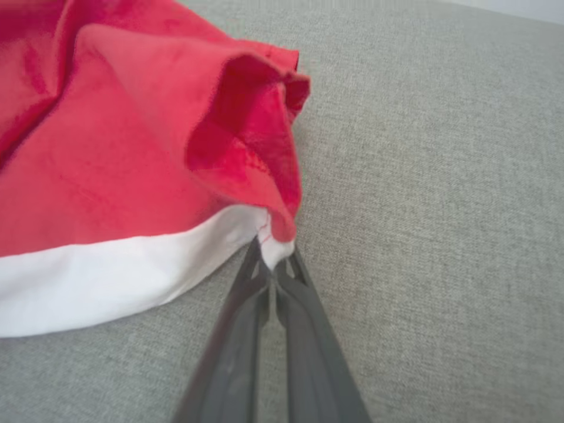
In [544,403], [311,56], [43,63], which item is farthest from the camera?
[311,56]

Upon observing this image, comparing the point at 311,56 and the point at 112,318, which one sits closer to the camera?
the point at 112,318

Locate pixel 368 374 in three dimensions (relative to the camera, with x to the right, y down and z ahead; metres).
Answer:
(0.031, 0.058, 0.097)

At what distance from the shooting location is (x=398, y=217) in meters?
0.124

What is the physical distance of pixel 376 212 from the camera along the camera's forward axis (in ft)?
0.412

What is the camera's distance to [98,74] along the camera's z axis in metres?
0.116

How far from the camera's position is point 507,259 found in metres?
0.113

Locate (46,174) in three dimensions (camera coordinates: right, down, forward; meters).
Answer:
(-0.090, -0.014, 0.108)

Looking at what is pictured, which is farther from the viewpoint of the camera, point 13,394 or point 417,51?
point 417,51

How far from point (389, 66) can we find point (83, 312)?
20.3 cm

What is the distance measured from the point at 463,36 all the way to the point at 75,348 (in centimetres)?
28.6

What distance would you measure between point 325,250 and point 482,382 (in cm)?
7.3

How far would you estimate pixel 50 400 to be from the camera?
98mm

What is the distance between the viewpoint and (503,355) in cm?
9.7

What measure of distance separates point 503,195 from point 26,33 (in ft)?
0.692

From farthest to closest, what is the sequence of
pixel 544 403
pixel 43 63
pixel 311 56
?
pixel 311 56 > pixel 43 63 > pixel 544 403

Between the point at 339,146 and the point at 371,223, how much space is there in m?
0.044

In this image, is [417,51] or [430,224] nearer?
[430,224]

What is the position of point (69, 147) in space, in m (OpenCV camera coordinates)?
(-0.082, -0.025, 0.110)

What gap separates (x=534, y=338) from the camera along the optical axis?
0.099m

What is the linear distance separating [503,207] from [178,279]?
5.55 inches

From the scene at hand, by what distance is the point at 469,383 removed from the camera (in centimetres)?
9.4

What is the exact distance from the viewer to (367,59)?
0.184 m
